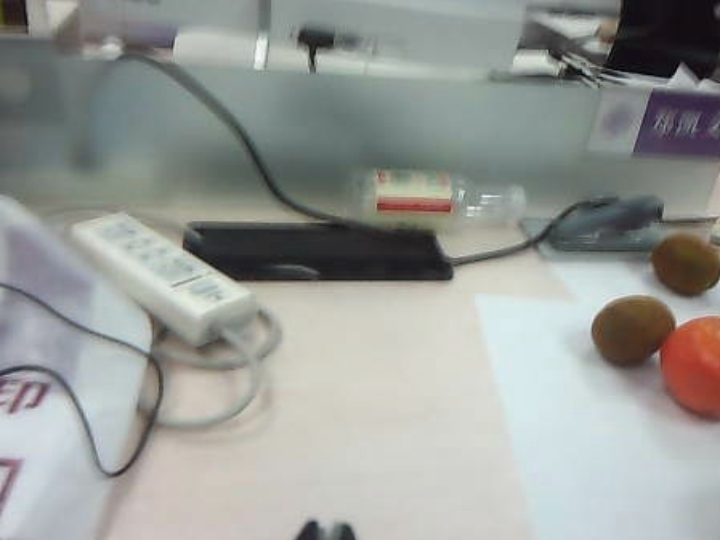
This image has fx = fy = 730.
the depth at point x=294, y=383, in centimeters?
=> Depth: 57.0 cm.
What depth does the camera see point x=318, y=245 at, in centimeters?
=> Roughly 72.9 cm from the viewpoint.
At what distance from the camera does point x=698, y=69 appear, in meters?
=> It's roughly 1.961 m from the lens.
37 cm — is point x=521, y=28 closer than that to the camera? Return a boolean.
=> false
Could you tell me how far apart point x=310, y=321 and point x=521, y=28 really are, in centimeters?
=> Best guess: 47.4 cm.
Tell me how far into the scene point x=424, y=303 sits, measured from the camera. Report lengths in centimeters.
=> The camera is 67.9 cm from point x=424, y=303.
